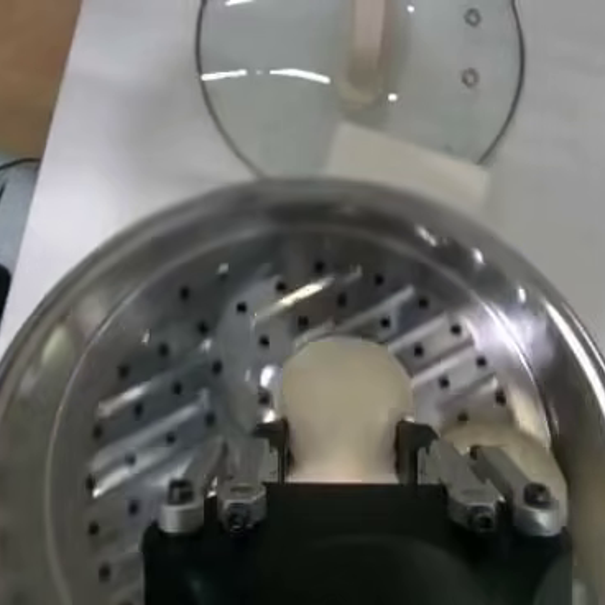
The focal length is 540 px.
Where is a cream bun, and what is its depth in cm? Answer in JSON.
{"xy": [347, 405], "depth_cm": 22.6}
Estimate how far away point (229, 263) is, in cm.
30.1
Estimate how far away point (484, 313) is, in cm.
28.7
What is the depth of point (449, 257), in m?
0.259
